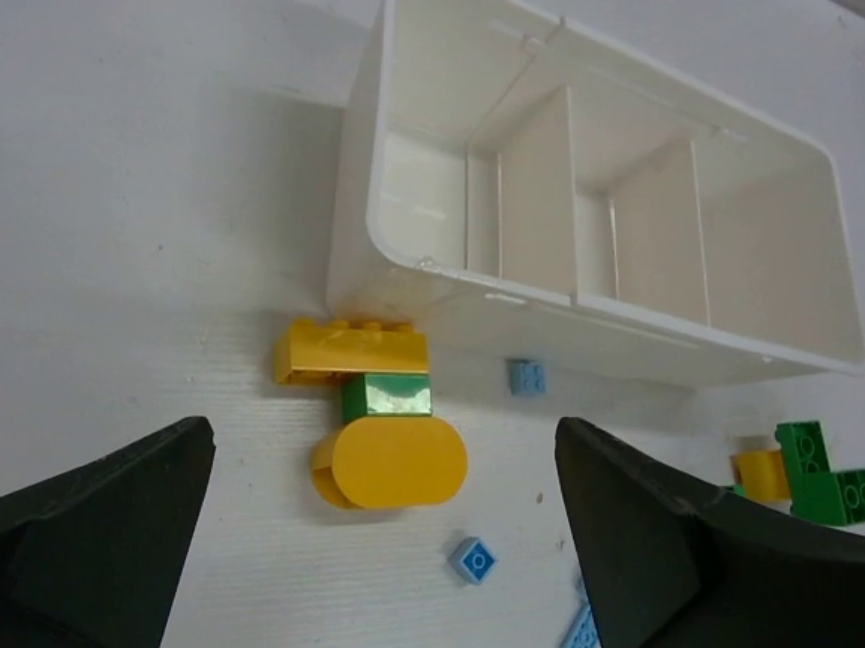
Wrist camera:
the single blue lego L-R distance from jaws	right: 0.068 meters
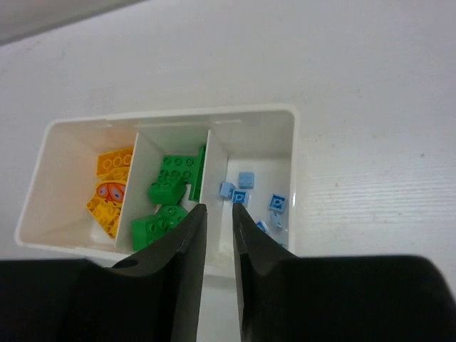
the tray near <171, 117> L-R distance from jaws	left: 0.051 meters
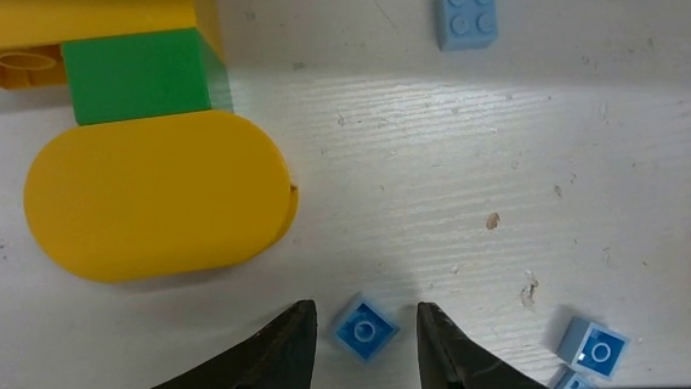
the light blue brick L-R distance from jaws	right: 0.029 meters
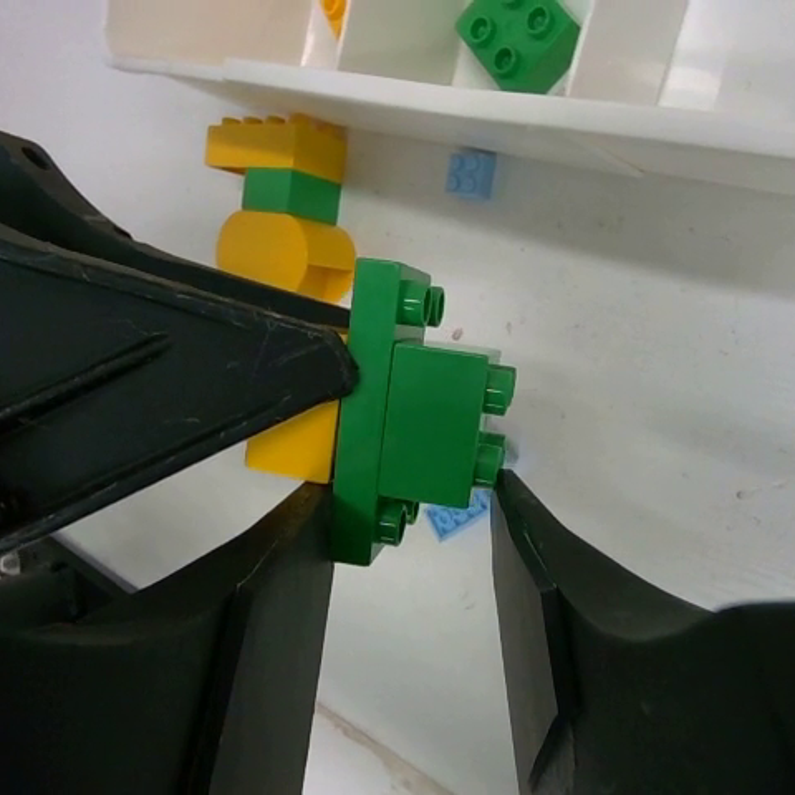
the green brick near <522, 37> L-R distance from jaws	right: 0.035 meters
